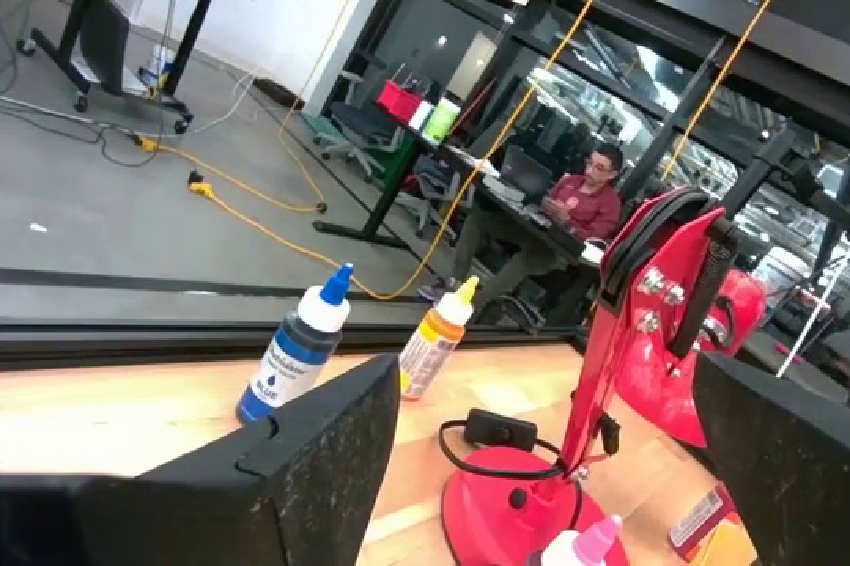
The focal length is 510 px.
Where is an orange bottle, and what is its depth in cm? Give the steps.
Position in the image: (435, 341)
Edges: (419, 325), (455, 348)
Apparent span = sqrt((455 - 419)^2 + (348 - 325)^2) = 43 px
Physical span ≈ 3.5 cm
Depth = focal length * physical span / apparent span = 510 * 3.5 / 43 = 41.5 cm
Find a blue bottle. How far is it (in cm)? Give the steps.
Position in the image: (298, 349)
Edges: (275, 330), (327, 361)
Apparent span = sqrt((327 - 275)^2 + (361 - 330)^2) = 61 px
Physical span ≈ 3.5 cm
Depth = focal length * physical span / apparent span = 510 * 3.5 / 61 = 29.3 cm
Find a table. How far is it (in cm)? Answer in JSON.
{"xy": [518, 365], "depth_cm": 64.4}
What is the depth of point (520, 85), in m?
3.396
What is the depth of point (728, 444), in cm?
9.1
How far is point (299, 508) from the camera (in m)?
0.066
